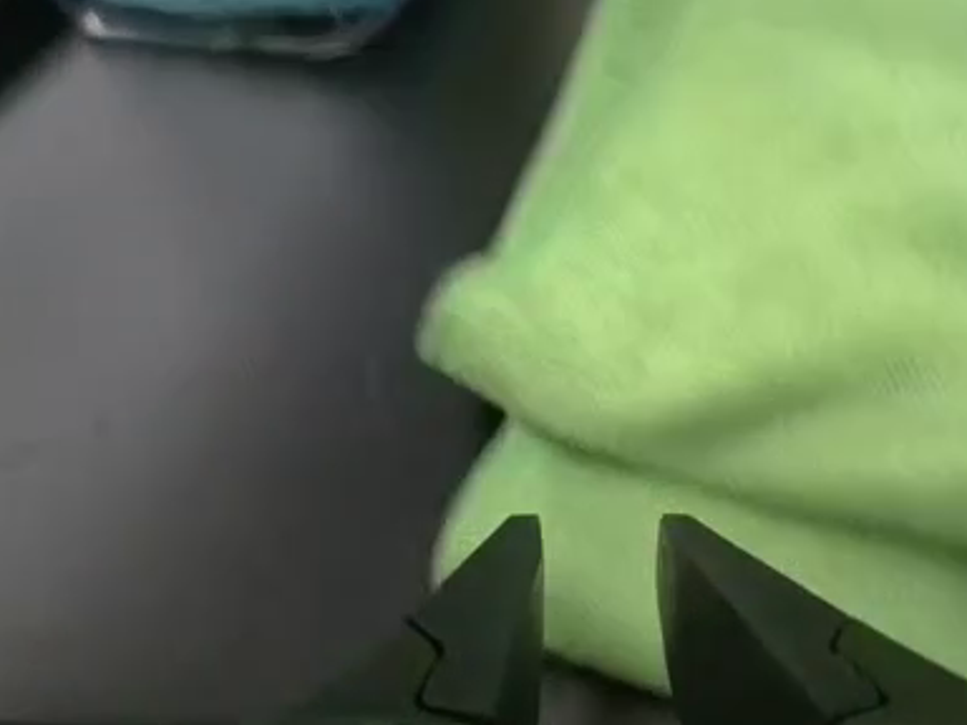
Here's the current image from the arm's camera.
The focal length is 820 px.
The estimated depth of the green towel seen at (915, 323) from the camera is 6.0 inches.
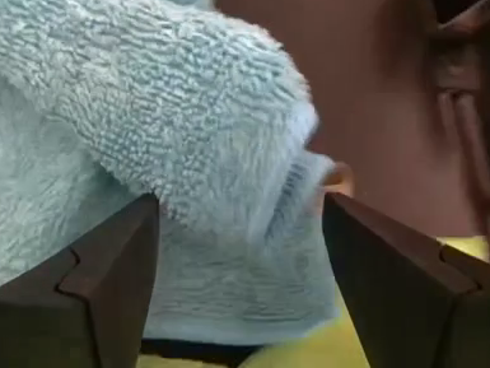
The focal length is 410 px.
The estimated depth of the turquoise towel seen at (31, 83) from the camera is 4.6 inches.
